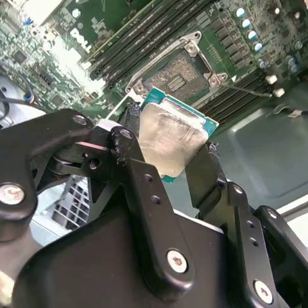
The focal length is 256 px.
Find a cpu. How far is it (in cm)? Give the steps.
Location: (169, 138)
Edge pixels: (140, 111), (194, 154)
Span in pixels = sqrt((194 - 140)^2 + (154 - 111)^2) = 69 px
Physical span: about 4.1 cm
Depth = focal length * physical span / span in pixels = 256 * 4.1 / 69 = 15.2 cm
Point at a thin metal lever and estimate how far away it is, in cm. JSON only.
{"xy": [248, 91], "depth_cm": 29.9}
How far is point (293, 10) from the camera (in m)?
0.253
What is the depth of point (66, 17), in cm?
25.2
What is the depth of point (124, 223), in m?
0.074
